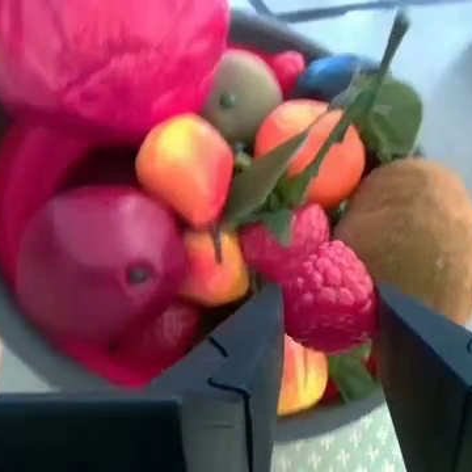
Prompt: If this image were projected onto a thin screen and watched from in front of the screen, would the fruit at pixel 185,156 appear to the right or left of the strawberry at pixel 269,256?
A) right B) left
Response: B

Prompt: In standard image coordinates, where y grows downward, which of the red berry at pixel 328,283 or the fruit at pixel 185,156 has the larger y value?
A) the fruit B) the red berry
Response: B

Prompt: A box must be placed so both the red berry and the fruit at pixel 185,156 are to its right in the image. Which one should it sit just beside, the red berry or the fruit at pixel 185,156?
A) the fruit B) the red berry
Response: A

